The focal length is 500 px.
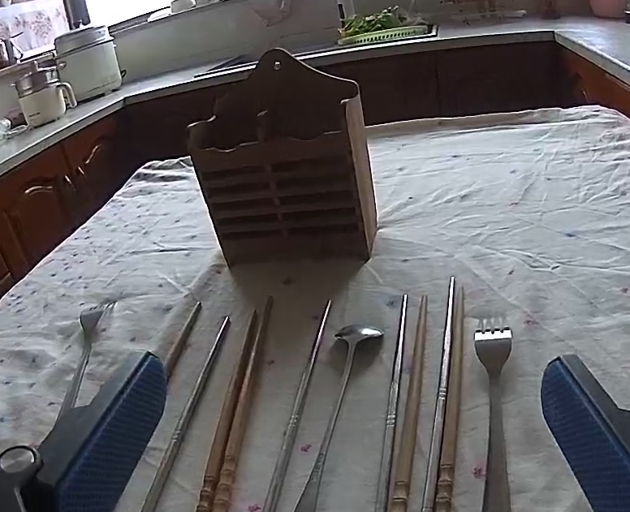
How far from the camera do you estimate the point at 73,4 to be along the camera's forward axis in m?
2.170

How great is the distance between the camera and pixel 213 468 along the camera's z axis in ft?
0.870

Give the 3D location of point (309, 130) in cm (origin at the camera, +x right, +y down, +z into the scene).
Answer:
(-0.5, -11.5, 44.8)

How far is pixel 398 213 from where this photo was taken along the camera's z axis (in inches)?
19.76

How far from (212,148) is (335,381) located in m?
0.231

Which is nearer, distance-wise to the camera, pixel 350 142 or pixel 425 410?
pixel 425 410

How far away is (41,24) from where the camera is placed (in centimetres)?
198.6

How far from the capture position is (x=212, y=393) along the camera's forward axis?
1.077 ft

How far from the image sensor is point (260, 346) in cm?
36.0

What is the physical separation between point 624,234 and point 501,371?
0.198 m

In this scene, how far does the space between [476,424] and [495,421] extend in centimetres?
1.1

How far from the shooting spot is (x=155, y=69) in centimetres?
212.0

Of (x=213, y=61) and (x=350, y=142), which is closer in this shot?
(x=350, y=142)

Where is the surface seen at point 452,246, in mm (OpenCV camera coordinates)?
(120, -8, 427)

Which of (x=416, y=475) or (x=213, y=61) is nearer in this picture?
(x=416, y=475)

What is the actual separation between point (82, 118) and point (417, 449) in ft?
4.946

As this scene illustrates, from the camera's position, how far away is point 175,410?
0.318m

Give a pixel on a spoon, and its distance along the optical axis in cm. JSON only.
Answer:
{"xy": [333, 432], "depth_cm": 27.8}

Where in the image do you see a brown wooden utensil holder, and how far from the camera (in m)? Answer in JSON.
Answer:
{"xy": [288, 189], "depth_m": 0.426}
